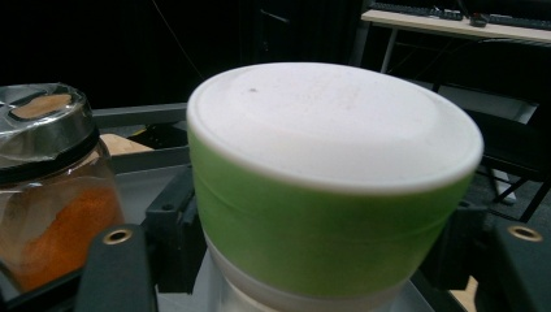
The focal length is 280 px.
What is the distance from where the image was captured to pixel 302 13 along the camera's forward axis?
1.67 m

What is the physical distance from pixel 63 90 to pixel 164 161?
5.32 inches

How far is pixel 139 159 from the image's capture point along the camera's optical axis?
244mm

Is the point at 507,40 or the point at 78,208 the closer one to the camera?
the point at 78,208

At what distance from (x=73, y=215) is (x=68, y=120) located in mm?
42

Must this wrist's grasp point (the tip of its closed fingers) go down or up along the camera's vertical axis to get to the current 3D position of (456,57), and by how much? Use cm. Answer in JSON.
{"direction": "up", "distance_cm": 35.5}

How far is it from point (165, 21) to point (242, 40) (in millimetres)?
336

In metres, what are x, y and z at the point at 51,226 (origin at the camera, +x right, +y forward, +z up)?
(-0.093, 0.117, -0.030)

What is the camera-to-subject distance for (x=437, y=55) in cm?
188.1

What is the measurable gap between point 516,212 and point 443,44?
3.621 feet

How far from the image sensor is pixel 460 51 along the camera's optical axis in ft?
3.19

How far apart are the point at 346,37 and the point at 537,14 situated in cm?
105.0

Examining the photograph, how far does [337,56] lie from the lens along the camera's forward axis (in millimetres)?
2155

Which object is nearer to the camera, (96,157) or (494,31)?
(96,157)

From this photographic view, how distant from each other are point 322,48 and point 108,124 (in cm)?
210.4

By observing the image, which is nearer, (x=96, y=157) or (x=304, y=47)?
(x=96, y=157)

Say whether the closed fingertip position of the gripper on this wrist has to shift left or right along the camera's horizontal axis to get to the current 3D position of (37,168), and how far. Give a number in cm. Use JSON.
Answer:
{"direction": "left", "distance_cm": 9.6}

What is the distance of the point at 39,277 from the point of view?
5.08 inches

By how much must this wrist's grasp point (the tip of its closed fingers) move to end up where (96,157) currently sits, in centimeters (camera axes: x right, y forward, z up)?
(-8.8, 1.2, 0.6)

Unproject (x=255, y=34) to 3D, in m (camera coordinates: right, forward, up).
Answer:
(-0.087, 1.245, 0.536)

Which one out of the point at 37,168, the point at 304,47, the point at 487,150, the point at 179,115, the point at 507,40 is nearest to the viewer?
the point at 37,168

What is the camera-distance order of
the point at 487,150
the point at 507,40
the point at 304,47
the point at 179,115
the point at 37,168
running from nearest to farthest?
the point at 37,168, the point at 179,115, the point at 507,40, the point at 487,150, the point at 304,47

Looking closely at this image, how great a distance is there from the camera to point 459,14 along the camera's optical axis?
1.44m

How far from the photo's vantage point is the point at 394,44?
6.437 ft

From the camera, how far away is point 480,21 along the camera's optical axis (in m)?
1.31

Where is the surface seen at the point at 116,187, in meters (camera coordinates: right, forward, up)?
(-0.081, 0.143, -0.016)

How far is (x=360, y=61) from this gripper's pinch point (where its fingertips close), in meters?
2.31
